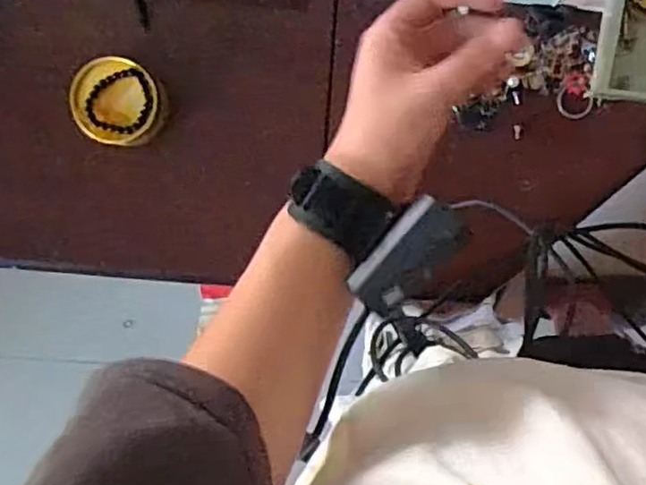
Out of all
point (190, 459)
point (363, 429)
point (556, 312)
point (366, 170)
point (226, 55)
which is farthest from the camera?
point (226, 55)

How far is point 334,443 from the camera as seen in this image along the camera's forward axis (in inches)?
16.36

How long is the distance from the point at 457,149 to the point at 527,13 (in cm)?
14.9

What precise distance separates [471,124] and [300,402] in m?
0.37

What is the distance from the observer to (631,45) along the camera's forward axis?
438mm

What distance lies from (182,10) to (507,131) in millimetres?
365

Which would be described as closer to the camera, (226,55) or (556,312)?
(556,312)

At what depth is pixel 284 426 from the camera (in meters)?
0.37

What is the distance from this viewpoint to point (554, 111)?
63.9 cm

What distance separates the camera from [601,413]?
360 millimetres

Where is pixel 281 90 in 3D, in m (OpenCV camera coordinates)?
(-0.046, -0.180, 0.797)

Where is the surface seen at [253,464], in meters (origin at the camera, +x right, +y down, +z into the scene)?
(-0.032, 0.109, 0.337)

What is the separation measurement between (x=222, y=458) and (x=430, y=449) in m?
0.12

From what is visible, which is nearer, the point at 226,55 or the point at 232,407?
the point at 232,407

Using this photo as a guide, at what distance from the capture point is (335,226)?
13.98 inches

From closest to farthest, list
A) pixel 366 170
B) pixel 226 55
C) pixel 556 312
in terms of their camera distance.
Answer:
pixel 366 170 → pixel 556 312 → pixel 226 55

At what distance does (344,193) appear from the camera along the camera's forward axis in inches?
14.05

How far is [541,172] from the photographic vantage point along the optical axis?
0.65 meters

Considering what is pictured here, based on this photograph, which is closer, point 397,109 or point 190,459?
point 190,459

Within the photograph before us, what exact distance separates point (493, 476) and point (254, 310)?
0.15 meters

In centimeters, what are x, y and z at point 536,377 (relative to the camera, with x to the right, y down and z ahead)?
(13.1, 8.3, 39.2)

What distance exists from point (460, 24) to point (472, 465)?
242 millimetres

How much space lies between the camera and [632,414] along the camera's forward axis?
1.191 feet
